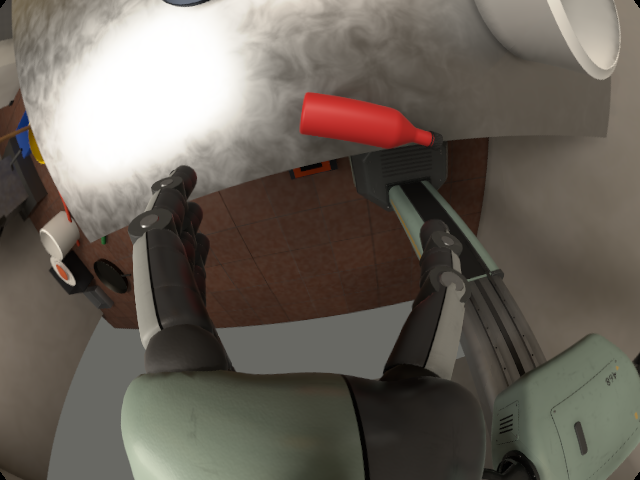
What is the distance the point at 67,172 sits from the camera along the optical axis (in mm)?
370

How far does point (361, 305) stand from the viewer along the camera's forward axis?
215.3 centimetres

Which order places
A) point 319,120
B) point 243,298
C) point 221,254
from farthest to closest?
1. point 243,298
2. point 221,254
3. point 319,120

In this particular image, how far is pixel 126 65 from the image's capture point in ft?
0.86

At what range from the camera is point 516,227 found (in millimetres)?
1120

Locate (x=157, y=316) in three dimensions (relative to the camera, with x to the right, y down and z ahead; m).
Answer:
(-0.034, 0.016, 0.040)

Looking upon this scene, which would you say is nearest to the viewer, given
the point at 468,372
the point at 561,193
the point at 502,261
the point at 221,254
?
the point at 561,193

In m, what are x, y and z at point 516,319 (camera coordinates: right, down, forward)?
(0.514, 0.208, 0.449)

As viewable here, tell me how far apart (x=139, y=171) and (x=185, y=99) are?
0.660 feet

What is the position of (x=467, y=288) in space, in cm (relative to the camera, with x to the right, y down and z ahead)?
(6.3, 2.1, 8.7)

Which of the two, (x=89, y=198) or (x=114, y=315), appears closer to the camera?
(x=89, y=198)

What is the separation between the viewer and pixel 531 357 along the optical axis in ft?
1.18

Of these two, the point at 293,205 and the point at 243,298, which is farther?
the point at 243,298

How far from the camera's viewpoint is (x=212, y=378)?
0.03 meters

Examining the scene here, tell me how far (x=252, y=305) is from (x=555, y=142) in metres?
2.51

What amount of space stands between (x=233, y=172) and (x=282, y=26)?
0.933 ft

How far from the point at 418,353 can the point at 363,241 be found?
64.84 inches

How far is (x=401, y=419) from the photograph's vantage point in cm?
2.8

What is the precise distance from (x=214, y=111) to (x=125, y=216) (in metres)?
0.38

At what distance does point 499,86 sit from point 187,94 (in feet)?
1.95

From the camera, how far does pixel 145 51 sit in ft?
0.84

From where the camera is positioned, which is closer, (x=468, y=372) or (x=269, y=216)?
(x=269, y=216)

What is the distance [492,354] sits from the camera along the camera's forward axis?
419 millimetres
